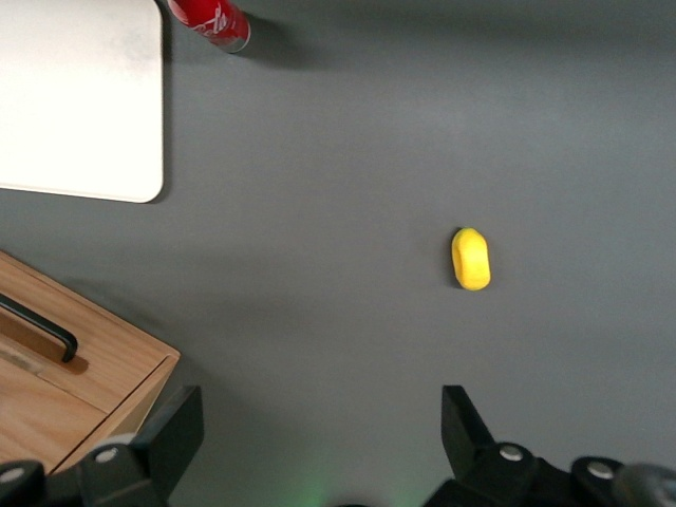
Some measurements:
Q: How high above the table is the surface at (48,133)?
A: 0.0 centimeters.
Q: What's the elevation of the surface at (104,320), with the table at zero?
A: 2.4 centimeters.
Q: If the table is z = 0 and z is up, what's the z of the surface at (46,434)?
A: 20.8 centimeters.
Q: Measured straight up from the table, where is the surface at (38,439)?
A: 21.3 centimeters.
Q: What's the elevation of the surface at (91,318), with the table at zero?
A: 3.3 centimeters.
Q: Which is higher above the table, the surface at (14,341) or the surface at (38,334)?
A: The surface at (14,341).
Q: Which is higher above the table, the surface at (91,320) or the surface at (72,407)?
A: The surface at (72,407).
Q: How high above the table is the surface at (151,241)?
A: 0.0 centimeters.
